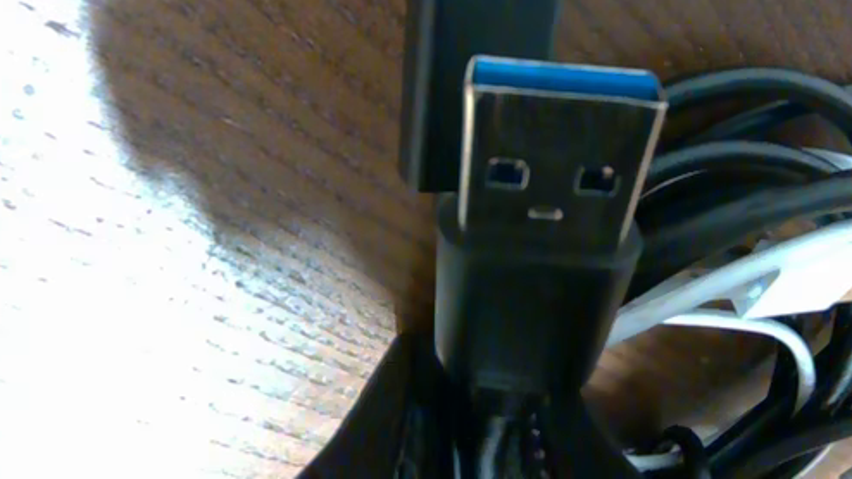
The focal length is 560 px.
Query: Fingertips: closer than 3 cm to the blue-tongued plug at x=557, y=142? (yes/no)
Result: No.
